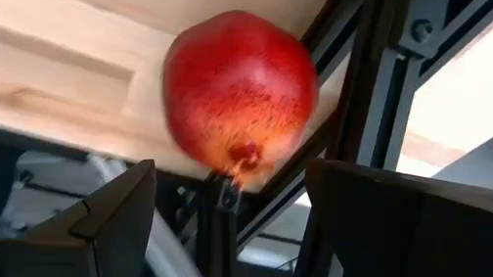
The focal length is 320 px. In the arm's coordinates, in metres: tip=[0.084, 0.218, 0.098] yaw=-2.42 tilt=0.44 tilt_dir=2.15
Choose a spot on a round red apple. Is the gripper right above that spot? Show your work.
Round red apple: at (240, 96)
Going straight down, the gripper lands at: (233, 100)
Error right in the picture ≈ 0.002 m
Error up in the picture ≈ 0.001 m
Picture right, in the arm's axes = (cos(yaw), sin(yaw)) = (cos(-2.42), sin(-2.42)) = (-0.751, -0.661)
Picture up, in the arm's axes = (-sin(yaw), cos(yaw)) = (0.661, -0.751)
Move = error right × picture right + error up × picture up = 0.002 × (-0.751, -0.661) + 0.001 × (0.661, -0.751) = (-0.001, -0.002) m
New position = tip + move = (0.084, 0.218) + (-0.001, -0.002) = (0.083, 0.216) m
Distance to move = √((-0.001)² + (-0.002)²) = 0.002 m
Lined up (within 0.02 m)? 0.002 < 0.02, so yes
